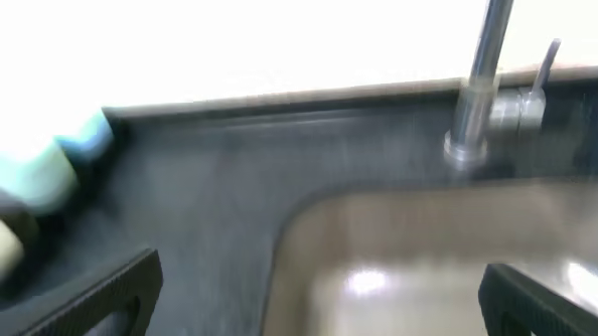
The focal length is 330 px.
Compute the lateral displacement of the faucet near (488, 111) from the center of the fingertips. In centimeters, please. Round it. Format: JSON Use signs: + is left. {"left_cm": -17}
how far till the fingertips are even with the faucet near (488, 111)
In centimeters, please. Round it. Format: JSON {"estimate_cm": 27}
